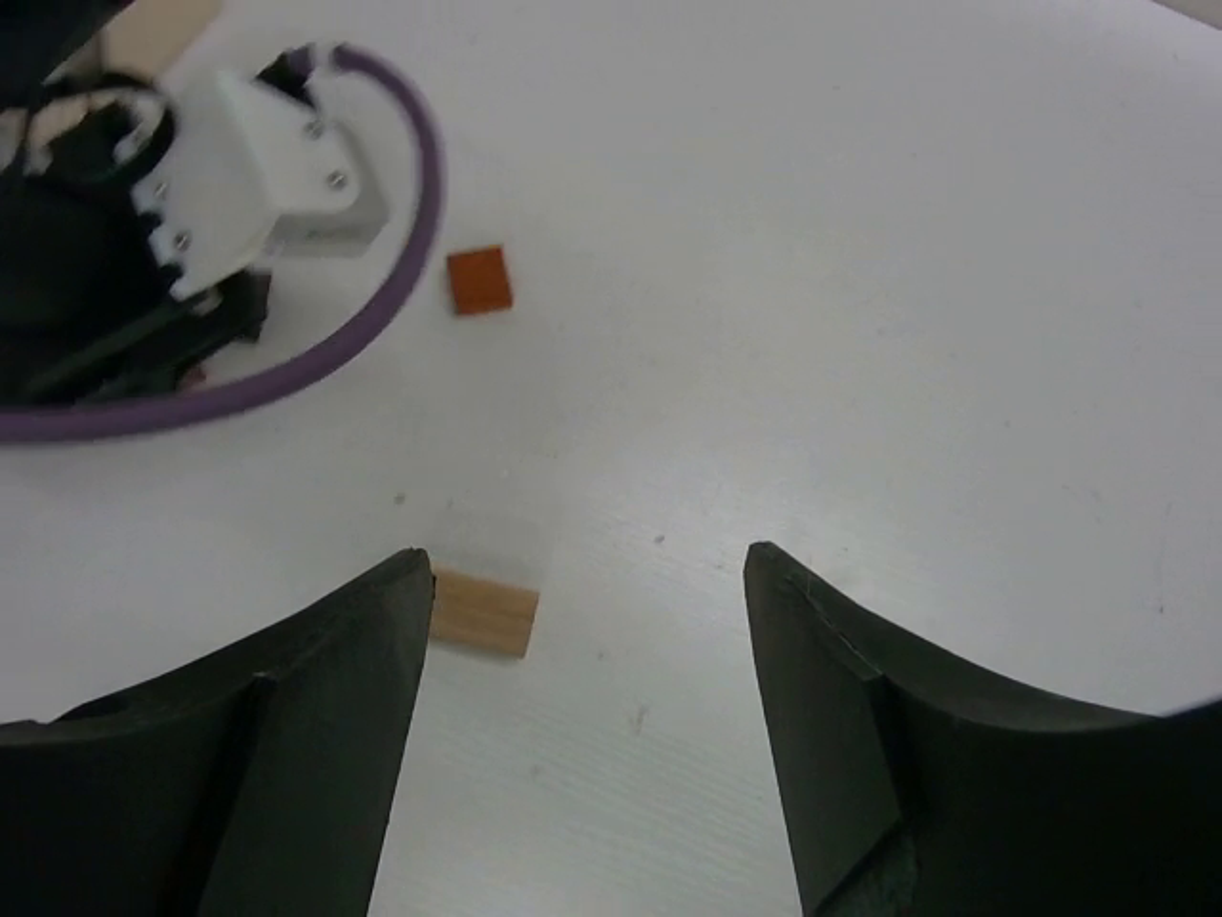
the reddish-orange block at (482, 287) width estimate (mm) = 29
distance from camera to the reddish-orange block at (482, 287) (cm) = 38.2
